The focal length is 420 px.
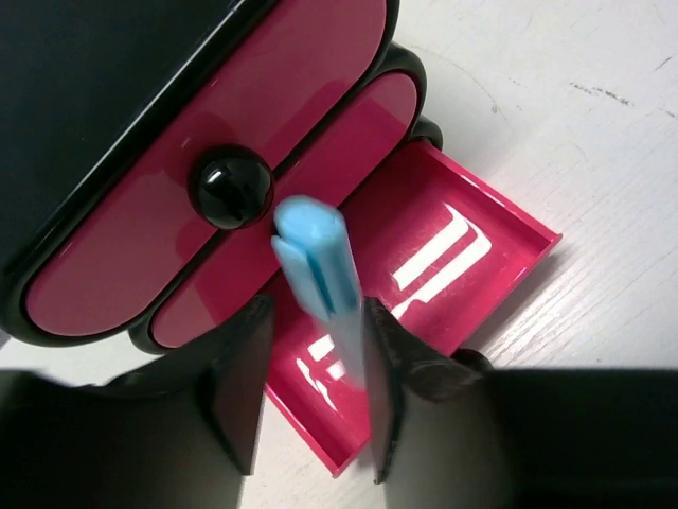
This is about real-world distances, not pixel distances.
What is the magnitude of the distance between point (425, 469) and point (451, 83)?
11.57 inches

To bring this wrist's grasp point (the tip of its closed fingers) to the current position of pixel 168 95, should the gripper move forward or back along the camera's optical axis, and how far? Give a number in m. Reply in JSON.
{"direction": "back", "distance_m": 0.023}

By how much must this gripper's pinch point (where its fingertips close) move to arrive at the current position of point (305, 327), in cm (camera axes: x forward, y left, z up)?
(12.9, 1.2, -2.9)

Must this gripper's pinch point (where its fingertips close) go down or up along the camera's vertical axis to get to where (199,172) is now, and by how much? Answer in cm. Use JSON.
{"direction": "up", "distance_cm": 4.6}

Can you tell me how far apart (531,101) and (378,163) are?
12.7cm

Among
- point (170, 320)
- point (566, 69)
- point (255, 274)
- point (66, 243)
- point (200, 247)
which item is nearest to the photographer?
point (66, 243)

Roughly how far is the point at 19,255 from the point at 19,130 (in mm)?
51

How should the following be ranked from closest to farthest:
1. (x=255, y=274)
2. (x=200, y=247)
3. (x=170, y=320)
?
(x=200, y=247) < (x=170, y=320) < (x=255, y=274)

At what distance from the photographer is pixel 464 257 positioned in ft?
0.835

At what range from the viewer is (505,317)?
0.798 ft

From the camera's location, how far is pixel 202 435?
7.4 cm

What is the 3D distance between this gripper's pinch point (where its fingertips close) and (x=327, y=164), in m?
0.079

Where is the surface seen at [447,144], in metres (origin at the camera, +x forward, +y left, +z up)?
(0.287, -0.081, 0.079)

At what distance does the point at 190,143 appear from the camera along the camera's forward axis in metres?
0.138

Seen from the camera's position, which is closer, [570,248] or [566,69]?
[570,248]

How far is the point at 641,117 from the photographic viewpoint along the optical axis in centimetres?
24.4

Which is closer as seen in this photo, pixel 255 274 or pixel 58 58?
pixel 58 58

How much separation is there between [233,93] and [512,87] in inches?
8.70

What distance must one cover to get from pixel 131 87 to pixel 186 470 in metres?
0.116

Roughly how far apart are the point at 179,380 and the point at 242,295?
155mm

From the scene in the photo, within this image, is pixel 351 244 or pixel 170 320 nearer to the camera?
pixel 170 320

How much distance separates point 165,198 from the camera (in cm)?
14.7

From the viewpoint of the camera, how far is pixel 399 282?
10.41 inches

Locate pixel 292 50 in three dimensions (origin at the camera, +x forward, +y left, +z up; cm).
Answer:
(14.0, 1.3, 7.0)

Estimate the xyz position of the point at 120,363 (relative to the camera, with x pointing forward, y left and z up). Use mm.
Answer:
(345, 176, -87)

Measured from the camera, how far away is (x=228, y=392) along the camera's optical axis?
0.090m

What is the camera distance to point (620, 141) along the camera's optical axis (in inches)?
9.64
